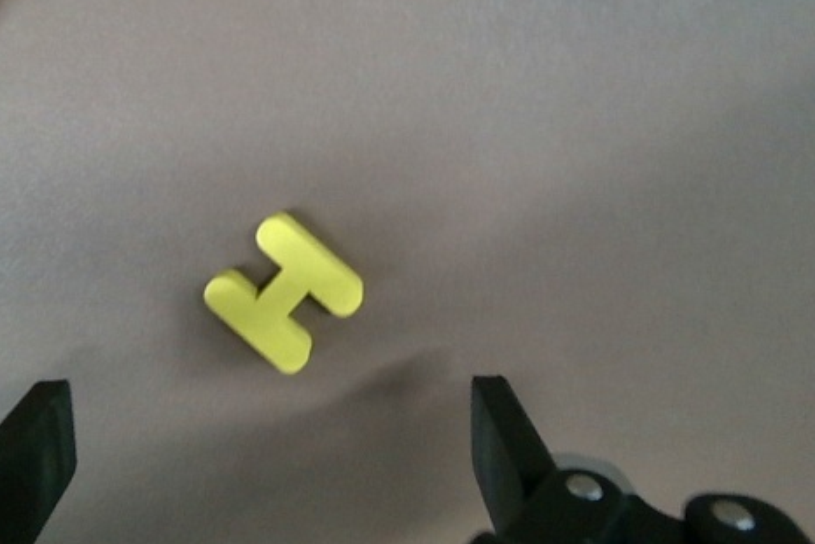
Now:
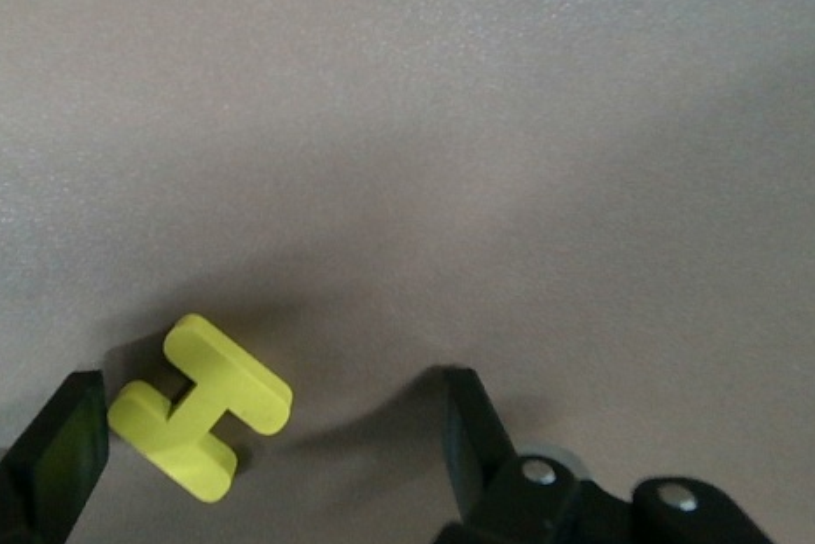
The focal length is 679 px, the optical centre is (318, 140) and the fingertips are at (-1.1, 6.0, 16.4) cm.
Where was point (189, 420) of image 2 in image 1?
[275, 300]
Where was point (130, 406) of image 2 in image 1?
[223, 289]
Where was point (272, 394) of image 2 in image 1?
[348, 280]
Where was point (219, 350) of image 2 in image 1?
[303, 243]
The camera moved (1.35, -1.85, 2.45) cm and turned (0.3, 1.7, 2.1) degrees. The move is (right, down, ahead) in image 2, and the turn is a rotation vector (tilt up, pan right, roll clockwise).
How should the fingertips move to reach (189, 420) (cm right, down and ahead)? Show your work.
Match in image 1: (275, 300)
Lens distortion: small
With the camera's turn undone = (275, 300) rotated by (-0.3, -1.7, -2.1) degrees = (261, 306)
Parallax in y = 306 - 420 = -114 px
Pixels from centre = 306 - 140 = 166 px
Depth = (focal length × move down - pixels from centre × move ahead) / parallax = (679 × (-1.85) - 166 × 2.45) / (-114) = (-1256.15 - 406.7) / (-114) = -1662.85 / (-114) = 14.6 cm
Right of the camera = (x - centre x) × depth / focal length = (189 - 318) × 14.6 / 679 = -2.8 cm
Down from the camera = (y - centre y) × depth / focal length = (420 - 140) × 14.6 / 679 = 6.0 cm
Offset = (right, down, depth) - fingertips = (-2.8, 6.0, 14.6) - (-1.1, 6.0, 16.4) = (-1.7, 0.0, -1.8) cm
Between the fingers? yes
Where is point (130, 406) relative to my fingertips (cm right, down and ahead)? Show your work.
Match in image 1: (223, 289)
Lens distortion: small
With the camera's turn undone = (223, 289) rotated by (-0.3, -1.7, -2.1) degrees = (208, 297)
Parallax in y = 297 - 406 = -109 px
Pixels from centre = 297 - 140 = 157 px
Depth = (focal length × move down - pixels from centre × move ahead) / parallax = (679 × (-1.85) - 157 × 2.45) / (-109) = (-1256.15 - 384.65) / (-109) = -1640.8 / (-109) = 15.1 cm
Right of the camera = (x - centre x) × depth / focal length = (130 - 318) × 15.1 / 679 = -4.2 cm
Down from the camera = (y - centre y) × depth / focal length = (406 - 140) × 15.1 / 679 = 5.9 cm
Offset = (right, down, depth) - fingertips = (-4.2, 5.9, 15.1) - (-1.1, 6.0, 16.4) = (-3.1, -0.1, -1.3) cm
Between the fingers? maybe
